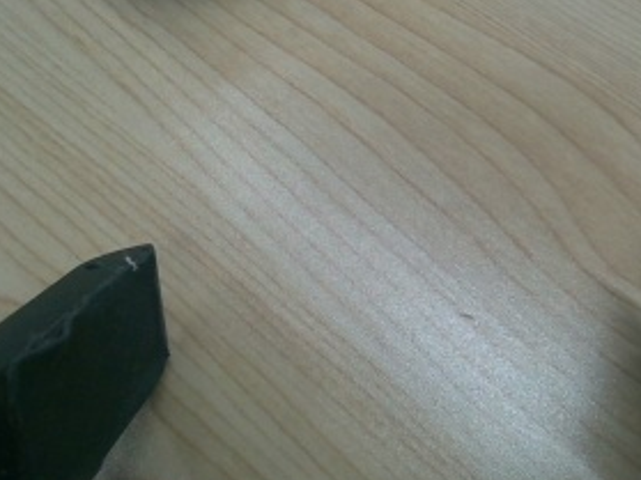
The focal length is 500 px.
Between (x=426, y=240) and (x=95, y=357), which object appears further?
(x=426, y=240)

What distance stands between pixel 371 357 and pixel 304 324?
15 mm

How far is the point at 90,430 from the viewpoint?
0.228ft

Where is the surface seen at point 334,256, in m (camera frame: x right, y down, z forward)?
(0.003, 0.003, 0.108)

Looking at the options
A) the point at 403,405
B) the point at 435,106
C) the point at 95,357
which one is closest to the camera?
the point at 95,357

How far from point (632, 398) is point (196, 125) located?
11.3 cm

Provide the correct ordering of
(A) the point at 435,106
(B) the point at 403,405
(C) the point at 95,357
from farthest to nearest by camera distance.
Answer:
(A) the point at 435,106 → (B) the point at 403,405 → (C) the point at 95,357

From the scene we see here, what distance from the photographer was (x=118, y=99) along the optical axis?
13.1cm

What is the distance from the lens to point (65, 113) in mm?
131

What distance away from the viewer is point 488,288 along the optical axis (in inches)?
4.00

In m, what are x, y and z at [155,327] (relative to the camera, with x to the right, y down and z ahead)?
(-0.027, 0.014, 0.084)

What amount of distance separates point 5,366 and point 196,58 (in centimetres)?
10.0

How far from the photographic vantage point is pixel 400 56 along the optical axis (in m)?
0.130

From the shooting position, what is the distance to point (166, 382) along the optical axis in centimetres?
10.0

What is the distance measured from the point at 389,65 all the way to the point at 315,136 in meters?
0.029

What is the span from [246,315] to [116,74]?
0.252ft

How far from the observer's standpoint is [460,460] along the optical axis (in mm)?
89

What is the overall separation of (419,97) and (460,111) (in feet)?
0.036

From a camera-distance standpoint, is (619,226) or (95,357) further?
(619,226)

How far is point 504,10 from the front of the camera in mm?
135

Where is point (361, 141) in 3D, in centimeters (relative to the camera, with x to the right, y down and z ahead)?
(1.0, -2.4, 12.0)

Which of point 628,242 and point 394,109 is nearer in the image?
point 628,242

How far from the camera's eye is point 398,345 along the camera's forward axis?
98mm
